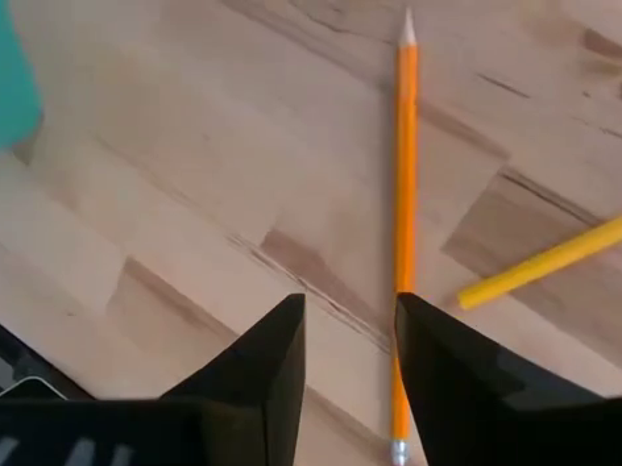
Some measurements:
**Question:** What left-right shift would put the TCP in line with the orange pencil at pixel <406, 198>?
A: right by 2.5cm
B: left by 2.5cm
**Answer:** A

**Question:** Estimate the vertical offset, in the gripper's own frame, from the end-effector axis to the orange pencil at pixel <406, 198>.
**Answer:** Up by 1.2cm.

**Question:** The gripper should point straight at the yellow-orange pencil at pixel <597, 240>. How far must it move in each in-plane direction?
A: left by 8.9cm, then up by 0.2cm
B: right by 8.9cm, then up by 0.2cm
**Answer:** B

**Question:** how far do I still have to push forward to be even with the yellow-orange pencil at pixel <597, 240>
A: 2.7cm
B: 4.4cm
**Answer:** B

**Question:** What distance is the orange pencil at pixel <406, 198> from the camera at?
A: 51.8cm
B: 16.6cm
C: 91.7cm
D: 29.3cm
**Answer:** B

